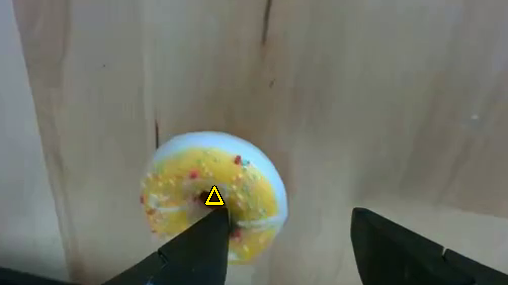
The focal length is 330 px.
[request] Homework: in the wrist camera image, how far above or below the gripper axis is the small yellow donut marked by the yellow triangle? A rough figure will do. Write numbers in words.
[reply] Up by thirteen millimetres
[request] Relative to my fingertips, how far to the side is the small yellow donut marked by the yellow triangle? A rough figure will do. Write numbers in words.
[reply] Left by twenty-seven millimetres
